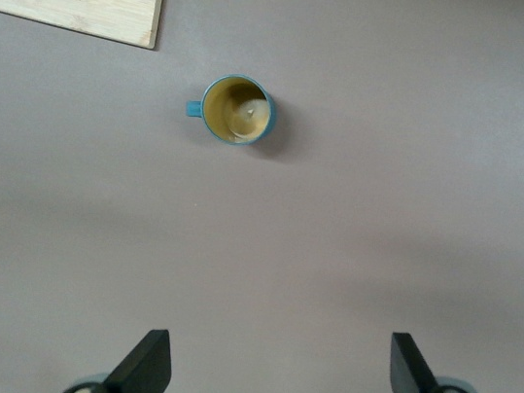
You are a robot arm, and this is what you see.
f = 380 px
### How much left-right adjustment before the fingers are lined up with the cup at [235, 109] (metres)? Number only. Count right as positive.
-0.089

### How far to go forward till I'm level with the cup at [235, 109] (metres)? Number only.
0.390

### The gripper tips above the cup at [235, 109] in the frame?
no

